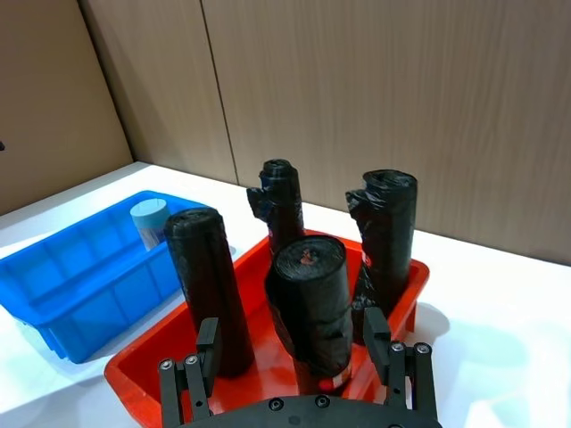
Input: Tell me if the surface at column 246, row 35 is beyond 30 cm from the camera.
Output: Yes
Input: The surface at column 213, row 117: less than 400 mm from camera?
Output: No
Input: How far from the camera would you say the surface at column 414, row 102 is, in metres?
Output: Roughly 0.431 m
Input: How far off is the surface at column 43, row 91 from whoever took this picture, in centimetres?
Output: Roughly 75.1 cm
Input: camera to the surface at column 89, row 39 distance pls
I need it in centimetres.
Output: Roughly 80.0 cm
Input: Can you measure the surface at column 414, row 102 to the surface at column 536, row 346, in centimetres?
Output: Roughly 29.1 cm
